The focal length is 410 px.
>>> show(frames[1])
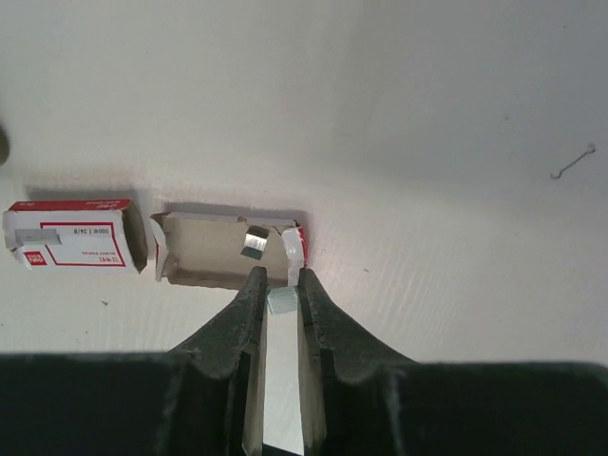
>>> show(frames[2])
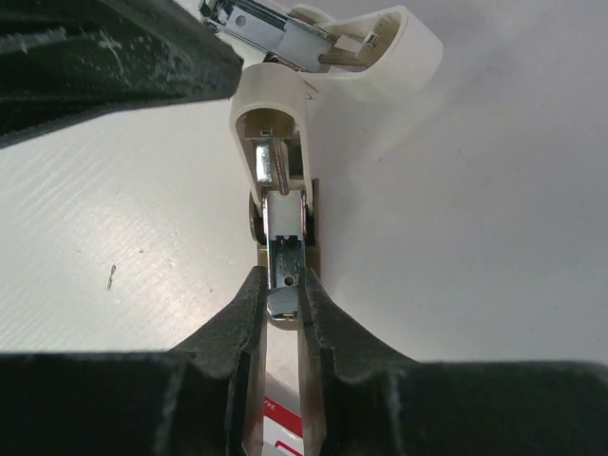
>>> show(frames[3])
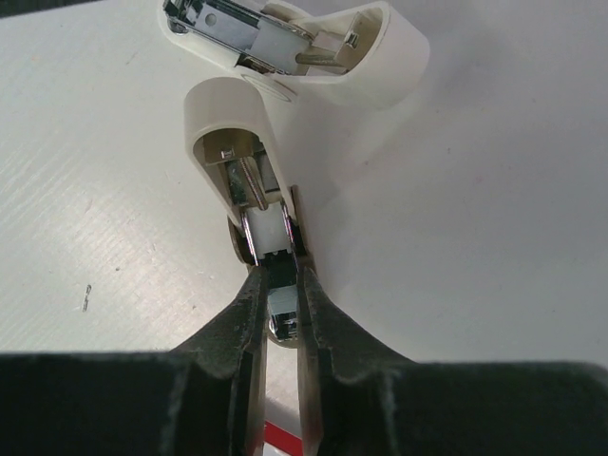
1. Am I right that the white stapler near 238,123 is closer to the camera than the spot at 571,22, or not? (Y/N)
Y
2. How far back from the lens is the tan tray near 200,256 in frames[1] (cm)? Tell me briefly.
That's 21.6 cm.
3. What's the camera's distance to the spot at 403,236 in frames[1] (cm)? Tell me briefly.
20.4 cm or so.
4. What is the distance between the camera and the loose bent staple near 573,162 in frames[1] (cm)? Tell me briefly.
Approximately 18.3 cm.
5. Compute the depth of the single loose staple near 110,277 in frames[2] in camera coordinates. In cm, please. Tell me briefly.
Somewhere near 18.9 cm.
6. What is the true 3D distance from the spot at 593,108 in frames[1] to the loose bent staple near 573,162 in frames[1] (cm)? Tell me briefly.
Close to 2.3 cm.
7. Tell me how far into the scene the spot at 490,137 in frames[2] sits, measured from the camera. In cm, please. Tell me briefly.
About 17.2 cm from the camera.
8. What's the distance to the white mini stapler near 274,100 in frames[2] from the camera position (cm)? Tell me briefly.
The camera is 10.7 cm from the white mini stapler near 274,100 in frames[2].
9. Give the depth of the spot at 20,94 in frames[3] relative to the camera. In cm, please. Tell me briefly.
Estimated at 16.6 cm.
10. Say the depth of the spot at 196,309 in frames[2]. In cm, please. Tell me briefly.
About 18.8 cm.
